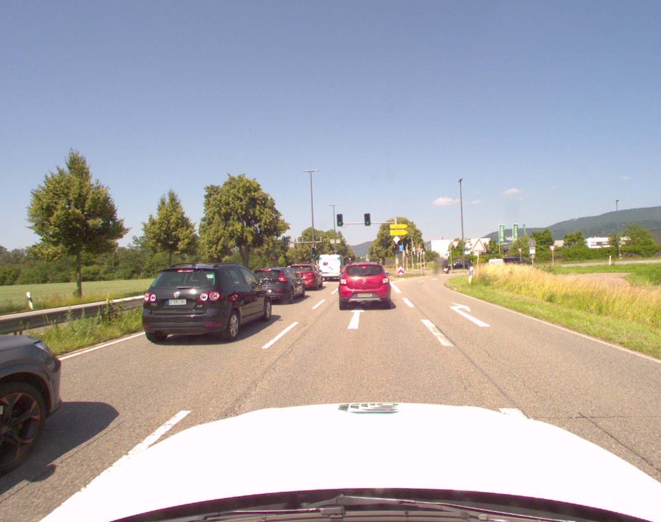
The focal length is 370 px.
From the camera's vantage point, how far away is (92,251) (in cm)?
2917

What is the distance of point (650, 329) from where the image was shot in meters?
7.30

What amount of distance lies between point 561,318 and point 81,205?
30794mm

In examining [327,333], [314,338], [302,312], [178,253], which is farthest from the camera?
[178,253]

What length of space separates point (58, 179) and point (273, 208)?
37793 millimetres

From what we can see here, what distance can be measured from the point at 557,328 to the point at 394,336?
11.7 ft

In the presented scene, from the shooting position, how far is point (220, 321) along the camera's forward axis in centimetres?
741

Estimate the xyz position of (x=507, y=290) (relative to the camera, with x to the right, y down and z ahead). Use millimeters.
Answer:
(8310, 1359, 16657)

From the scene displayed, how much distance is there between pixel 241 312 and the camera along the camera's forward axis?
8158 millimetres

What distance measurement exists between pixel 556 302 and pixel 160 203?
1531 inches

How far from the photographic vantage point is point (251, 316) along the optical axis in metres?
8.84

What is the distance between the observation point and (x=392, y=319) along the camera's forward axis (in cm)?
977

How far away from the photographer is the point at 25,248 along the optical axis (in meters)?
25.9

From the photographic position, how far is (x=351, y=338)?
748 centimetres

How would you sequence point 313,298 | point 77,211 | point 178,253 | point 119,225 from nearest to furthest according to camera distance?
point 313,298 → point 77,211 → point 119,225 → point 178,253

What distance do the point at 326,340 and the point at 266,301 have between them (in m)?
3.17

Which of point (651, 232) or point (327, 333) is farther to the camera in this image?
point (651, 232)

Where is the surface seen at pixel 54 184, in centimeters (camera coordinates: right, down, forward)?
(-1907, -527, 2784)

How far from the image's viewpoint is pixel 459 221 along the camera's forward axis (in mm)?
40959

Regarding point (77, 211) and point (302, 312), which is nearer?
point (302, 312)

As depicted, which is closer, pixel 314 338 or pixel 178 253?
pixel 314 338

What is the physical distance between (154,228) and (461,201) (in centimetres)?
3763

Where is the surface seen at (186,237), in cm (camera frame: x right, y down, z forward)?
(-1460, -236, 3979)
